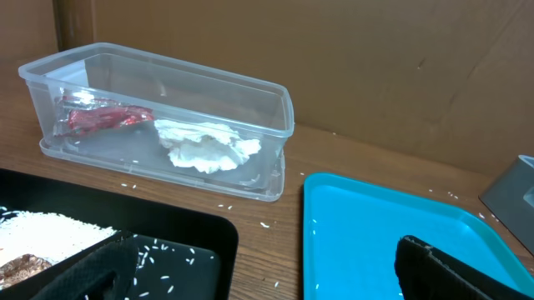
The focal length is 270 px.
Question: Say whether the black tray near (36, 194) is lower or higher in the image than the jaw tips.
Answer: higher

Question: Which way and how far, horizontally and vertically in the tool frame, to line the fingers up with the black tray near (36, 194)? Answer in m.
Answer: left 0.221 m, down 0.078 m

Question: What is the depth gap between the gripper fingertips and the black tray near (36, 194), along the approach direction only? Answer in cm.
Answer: 14.0 cm

